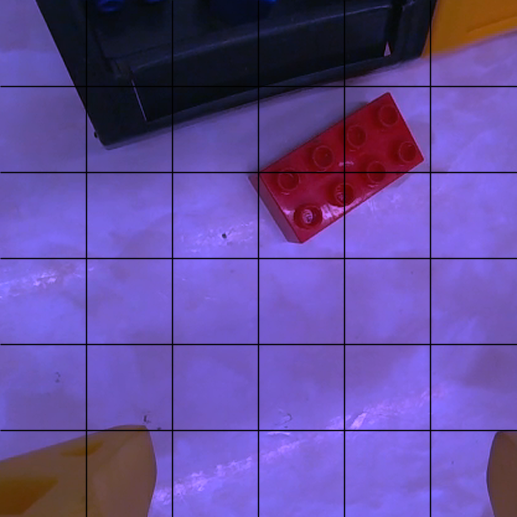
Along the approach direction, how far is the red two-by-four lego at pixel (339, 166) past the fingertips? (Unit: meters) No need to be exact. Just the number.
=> 0.12
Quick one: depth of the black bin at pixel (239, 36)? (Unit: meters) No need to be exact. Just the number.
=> 0.15
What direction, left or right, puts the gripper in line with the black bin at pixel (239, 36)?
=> left
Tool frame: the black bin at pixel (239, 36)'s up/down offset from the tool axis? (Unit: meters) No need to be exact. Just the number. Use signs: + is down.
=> -0.07
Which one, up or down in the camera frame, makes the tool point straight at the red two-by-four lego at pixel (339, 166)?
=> up
